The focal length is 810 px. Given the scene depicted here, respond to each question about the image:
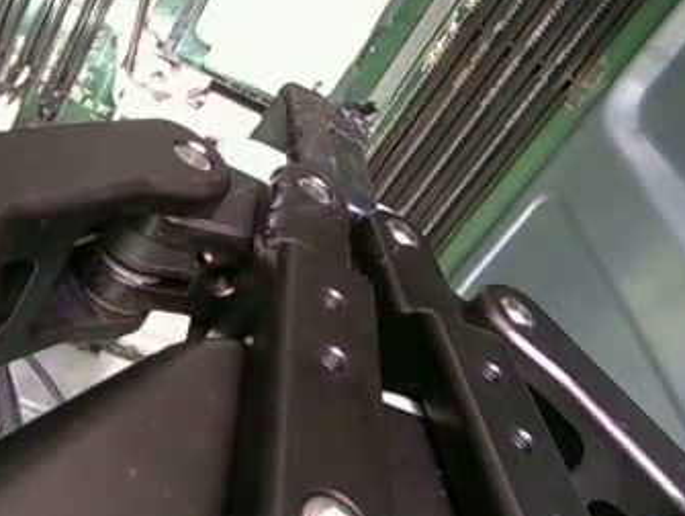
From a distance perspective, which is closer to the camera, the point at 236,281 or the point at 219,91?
the point at 236,281

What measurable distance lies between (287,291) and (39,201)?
29 millimetres

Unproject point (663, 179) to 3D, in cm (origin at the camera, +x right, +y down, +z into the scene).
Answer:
(7.9, -2.0, 20.7)

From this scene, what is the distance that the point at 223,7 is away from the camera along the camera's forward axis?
20.8cm

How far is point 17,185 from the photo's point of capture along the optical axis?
8.4 cm

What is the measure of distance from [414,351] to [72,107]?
160 mm

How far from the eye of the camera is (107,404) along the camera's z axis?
0.073 metres

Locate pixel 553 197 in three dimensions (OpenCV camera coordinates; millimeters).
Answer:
(61, -18, 244)

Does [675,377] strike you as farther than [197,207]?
Yes

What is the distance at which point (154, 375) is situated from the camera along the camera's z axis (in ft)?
0.259

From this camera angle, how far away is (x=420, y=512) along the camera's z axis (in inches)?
3.25

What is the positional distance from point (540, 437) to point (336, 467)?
3.1 centimetres

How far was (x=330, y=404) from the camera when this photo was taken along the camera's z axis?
78 millimetres

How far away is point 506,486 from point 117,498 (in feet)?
0.125

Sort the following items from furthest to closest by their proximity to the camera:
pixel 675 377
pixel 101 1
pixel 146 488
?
pixel 101 1 → pixel 675 377 → pixel 146 488

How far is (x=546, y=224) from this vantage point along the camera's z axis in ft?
0.790

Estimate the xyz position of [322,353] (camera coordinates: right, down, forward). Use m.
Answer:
(-0.002, 0.010, 0.084)

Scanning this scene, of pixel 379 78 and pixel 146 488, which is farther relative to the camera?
pixel 379 78

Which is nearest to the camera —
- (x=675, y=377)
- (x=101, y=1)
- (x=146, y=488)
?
(x=146, y=488)

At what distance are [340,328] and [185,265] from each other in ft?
0.096

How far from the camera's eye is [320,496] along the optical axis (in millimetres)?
68

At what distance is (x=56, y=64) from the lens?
21.7cm

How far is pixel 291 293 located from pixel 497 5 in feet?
0.503
